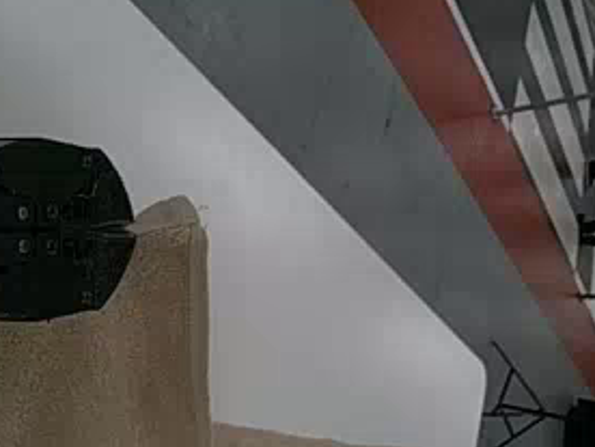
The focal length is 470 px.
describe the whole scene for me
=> A black gripper at the left edge is at a raised bit of a tan cloth on a white tabletop. Past the table there's a grey floor with a wide reddish stripe running diagonally. Some dark stand-like legs and a rack-like structure are visible on the right side.
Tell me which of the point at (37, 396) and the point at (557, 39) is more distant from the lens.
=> The point at (557, 39).
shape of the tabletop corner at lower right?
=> Rounded, not sharp
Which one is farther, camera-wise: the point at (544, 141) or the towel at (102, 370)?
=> The point at (544, 141).
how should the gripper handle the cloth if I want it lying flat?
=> Keep hold of the pinched edge and pull gently so the cloth spreads out before releasing it.
